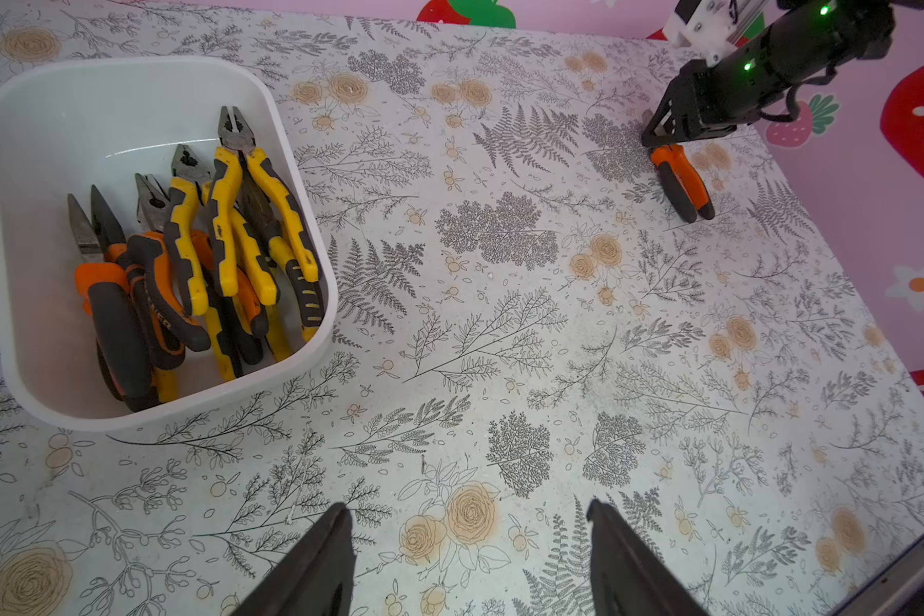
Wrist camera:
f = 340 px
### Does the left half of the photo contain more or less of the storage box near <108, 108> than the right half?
More.

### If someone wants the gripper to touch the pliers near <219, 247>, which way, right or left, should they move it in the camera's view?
Left.

